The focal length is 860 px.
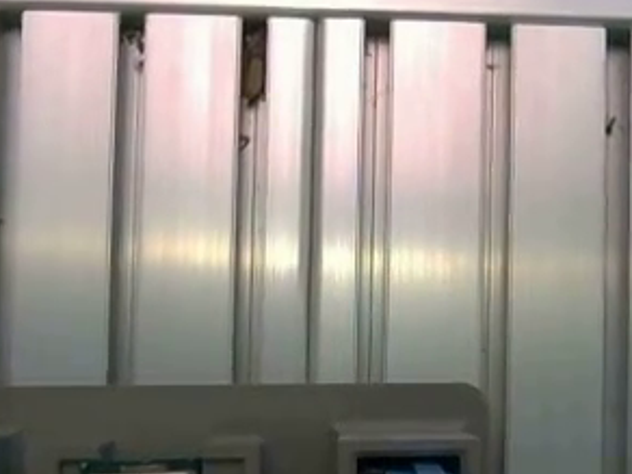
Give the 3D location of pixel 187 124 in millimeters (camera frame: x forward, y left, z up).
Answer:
(289, 41, 36)

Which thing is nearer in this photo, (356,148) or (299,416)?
(299,416)

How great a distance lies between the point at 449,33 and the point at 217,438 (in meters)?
0.151

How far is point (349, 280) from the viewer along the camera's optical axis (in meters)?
0.278

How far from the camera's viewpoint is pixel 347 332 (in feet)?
0.903

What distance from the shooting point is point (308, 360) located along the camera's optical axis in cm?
27.5

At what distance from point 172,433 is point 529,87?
6.32 inches

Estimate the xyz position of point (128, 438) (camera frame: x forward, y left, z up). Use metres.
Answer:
(0.264, 0.058, -0.062)

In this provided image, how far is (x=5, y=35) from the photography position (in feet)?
0.986

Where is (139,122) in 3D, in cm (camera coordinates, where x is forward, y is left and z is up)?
(29.4, 5.7, 3.7)

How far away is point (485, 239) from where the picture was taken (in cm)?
28.0

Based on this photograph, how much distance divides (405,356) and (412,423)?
23 millimetres

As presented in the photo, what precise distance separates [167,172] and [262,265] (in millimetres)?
43

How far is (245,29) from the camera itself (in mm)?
297

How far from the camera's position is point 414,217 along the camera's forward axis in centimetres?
28.1

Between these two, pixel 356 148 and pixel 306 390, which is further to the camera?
pixel 356 148

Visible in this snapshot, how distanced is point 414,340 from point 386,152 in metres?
0.063

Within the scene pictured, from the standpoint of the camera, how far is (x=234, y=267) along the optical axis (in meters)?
0.282

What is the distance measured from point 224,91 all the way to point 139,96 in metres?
0.029

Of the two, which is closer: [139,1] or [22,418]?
[22,418]

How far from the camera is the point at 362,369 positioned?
273 mm
